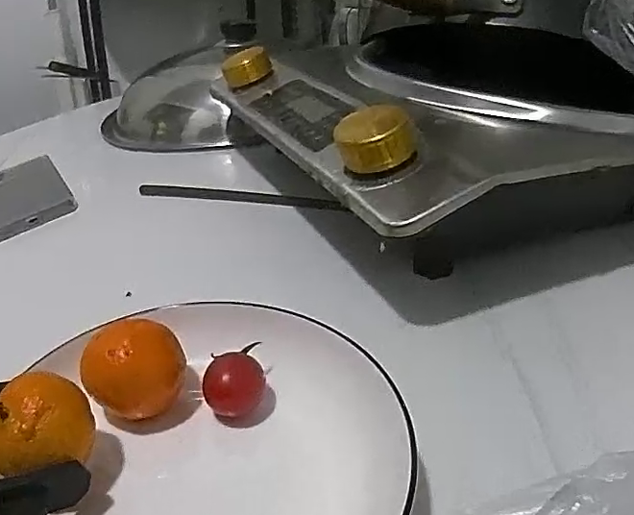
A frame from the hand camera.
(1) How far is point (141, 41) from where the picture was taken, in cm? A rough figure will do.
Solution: 117
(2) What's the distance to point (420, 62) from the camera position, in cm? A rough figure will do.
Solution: 41
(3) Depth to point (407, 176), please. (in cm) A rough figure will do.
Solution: 29
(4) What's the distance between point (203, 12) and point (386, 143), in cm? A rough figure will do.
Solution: 107
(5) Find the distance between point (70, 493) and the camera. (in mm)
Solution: 186
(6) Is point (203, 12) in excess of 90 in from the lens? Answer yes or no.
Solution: No.
